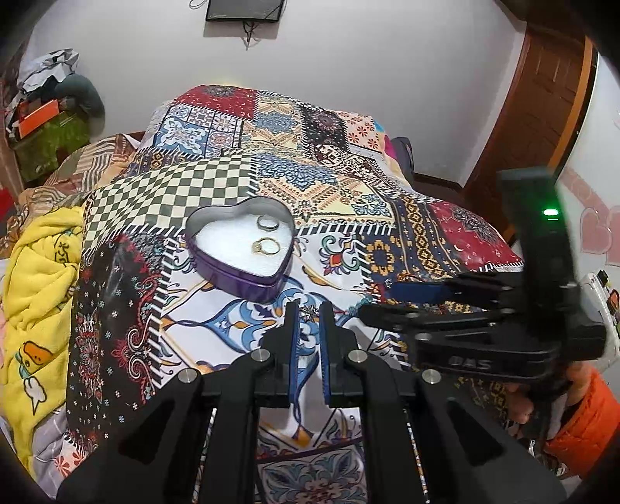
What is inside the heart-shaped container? Two rings
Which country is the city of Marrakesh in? Morocco
How much more remote from the camera is the surface at x=170, y=217 than the surface at x=305, y=318? Use inches. Digits only. 1.4
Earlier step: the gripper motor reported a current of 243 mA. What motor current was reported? The gripper motor reported 243 mA.
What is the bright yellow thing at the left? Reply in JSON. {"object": "blanket or cloth"}
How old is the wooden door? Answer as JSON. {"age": null, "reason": "can't tell from the photo"}
